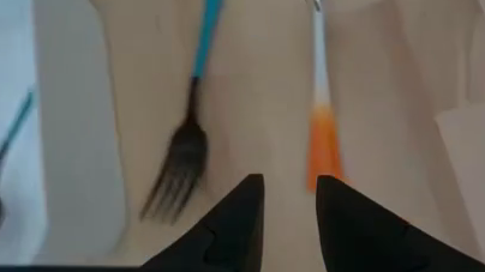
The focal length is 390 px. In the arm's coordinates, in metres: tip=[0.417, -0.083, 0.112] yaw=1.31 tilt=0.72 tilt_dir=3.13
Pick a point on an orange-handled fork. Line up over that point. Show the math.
Orange-handled fork: at (318, 53)
Spot straight below the gripper: (324, 231)
Error right in the image ≈ 0.004 m
Error up in the image ≈ 0.106 m
Image right, in the arm's axes = (cos(yaw), sin(yaw)) = (cos(1.31), sin(1.31)) = (0.258, 0.966)
Image up, in the arm's axes = (-sin(yaw), cos(yaw)) = (-0.966, 0.258)
Move = error right × image right + error up × image up = 0.004 × (0.258, 0.966) + 0.106 × (-0.966, 0.258) = (-0.101, 0.031) m
Target = tip + move = (0.417, -0.083) + (-0.101, 0.031) = (0.316, -0.052) m
Length of the move = √((-0.101)² + 0.031²) = 0.106 m
Already lined up (within 0.02 m)? 0.106 ≥ 0.02, so no
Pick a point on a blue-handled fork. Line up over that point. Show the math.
Blue-handled fork: at (195, 90)
Spot straight below the gripper: (324, 231)
Error right in the image ≈ -0.075 m
Error up in the image ≈ 0.089 m
Image right, in the arm's axes = (cos(yaw), sin(yaw)) = (cos(1.31), sin(1.31)) = (0.258, 0.966)
Image up, in the arm's axes = (-sin(yaw), cos(yaw)) = (-0.966, 0.258)
Move = error right × image right + error up × image up = -0.075 × (0.258, 0.966) + 0.089 × (-0.966, 0.258) = (-0.105, -0.049) m
Target = tip + move = (0.417, -0.083) + (-0.105, -0.049) = (0.312, -0.132) m
Length of the move = √((-0.105)² + (-0.049)²) = 0.116 m
Already lined up (within 0.02 m)? 0.116 ≥ 0.02, so no
